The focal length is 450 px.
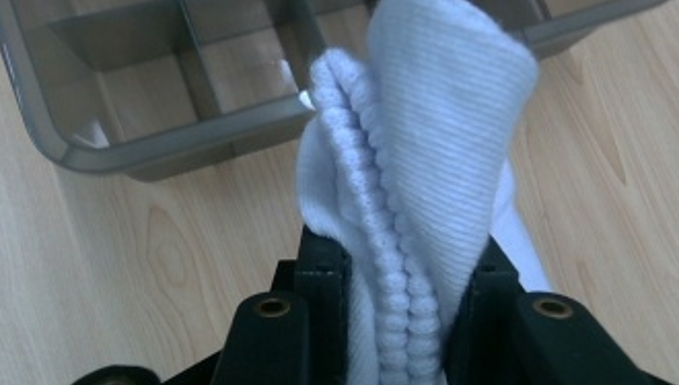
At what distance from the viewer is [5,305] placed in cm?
22.0

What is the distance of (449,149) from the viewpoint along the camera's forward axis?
7.7cm

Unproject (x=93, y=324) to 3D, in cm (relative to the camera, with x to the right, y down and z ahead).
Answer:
(-12.4, 6.7, 22.4)

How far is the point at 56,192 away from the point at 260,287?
0.382ft

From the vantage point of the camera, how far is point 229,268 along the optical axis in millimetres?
240

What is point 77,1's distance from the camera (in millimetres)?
251

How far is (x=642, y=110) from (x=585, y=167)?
0.207ft

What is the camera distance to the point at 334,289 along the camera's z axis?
0.260ft

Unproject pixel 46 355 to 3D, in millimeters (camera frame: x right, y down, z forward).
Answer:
(-145, 80, 219)

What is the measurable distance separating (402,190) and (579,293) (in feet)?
0.78

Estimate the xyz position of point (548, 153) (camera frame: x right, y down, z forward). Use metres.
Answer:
(0.132, -0.025, 0.280)

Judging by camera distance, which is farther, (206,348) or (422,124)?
(206,348)

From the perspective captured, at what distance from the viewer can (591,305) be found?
266mm

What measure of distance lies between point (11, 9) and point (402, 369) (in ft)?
0.62

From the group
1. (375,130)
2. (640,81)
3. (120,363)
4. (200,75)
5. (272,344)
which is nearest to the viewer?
(272,344)

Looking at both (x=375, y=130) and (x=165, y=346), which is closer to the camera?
(x=375, y=130)

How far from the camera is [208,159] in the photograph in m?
0.23

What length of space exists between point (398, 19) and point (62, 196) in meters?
0.22

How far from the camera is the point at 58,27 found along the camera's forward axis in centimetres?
20.5

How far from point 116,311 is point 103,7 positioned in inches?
6.57

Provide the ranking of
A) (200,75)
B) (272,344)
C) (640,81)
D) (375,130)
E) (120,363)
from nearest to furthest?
(272,344)
(375,130)
(120,363)
(200,75)
(640,81)

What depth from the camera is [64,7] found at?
0.24 metres
